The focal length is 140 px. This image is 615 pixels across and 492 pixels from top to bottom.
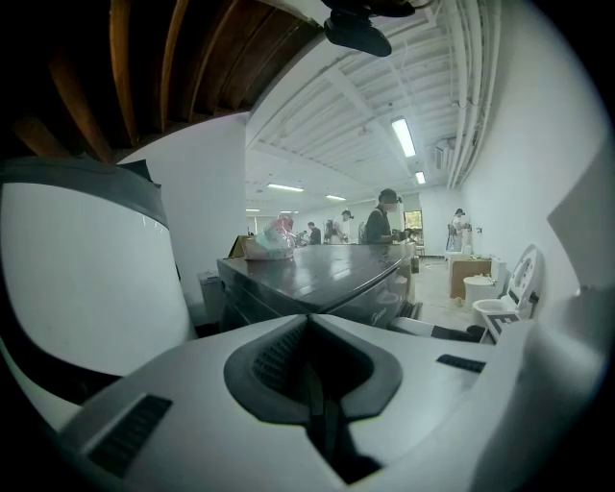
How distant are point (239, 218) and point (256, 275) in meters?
1.513

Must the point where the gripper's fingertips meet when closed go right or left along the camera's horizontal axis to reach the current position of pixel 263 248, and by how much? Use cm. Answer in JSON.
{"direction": "left", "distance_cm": 13.5}

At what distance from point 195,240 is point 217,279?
58.2 centimetres

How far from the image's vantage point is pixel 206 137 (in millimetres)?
1131

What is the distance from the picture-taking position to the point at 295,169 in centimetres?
305.5

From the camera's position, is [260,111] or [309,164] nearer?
[260,111]

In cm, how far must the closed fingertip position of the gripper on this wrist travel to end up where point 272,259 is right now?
33.4

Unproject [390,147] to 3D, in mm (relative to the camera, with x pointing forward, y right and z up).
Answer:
(2135, 1514, 1737)

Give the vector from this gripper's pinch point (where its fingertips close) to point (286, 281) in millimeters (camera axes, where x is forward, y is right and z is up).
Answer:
(106, -38, -4)

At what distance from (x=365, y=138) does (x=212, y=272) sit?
2.865 metres

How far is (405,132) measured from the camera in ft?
4.554

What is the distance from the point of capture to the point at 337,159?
8.975 feet

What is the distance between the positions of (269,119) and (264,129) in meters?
0.191

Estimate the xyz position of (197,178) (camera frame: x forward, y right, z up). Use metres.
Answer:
(1.174, -1.085, 0.648)

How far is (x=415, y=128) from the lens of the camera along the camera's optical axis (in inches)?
61.00

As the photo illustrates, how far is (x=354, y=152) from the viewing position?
8.096 feet

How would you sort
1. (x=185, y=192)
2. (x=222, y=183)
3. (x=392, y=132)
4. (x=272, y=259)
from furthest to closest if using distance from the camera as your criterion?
1. (x=392, y=132)
2. (x=222, y=183)
3. (x=185, y=192)
4. (x=272, y=259)

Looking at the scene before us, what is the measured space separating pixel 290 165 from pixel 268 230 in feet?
9.516

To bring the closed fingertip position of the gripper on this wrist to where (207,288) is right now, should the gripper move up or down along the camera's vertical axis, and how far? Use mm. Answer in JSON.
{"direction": "down", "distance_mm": 287}

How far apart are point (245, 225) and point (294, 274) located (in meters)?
1.563

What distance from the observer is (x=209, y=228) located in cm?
133.6

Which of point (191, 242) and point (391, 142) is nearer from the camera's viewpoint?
point (191, 242)

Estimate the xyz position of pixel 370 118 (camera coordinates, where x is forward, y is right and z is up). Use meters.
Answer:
(1.445, 0.821, 1.613)

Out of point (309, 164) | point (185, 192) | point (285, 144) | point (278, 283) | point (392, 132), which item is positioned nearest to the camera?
point (278, 283)

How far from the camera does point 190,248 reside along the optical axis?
3.988ft

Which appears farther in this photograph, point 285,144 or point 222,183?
point 285,144

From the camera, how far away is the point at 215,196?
4.398 ft
